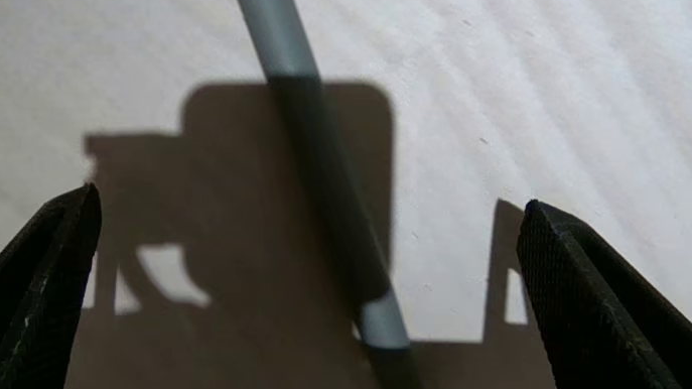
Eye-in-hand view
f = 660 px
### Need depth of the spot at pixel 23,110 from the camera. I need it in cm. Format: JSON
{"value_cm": 13.2}

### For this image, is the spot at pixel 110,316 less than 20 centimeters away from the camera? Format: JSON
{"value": true}

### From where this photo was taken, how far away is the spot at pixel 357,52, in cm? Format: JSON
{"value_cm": 13.8}

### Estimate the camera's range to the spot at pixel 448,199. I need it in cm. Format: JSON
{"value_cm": 14.2}

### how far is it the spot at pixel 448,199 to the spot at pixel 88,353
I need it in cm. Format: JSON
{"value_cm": 8.5}

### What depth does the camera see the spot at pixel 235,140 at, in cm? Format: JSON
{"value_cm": 13.7}

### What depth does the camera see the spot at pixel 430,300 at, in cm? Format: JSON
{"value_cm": 14.4}

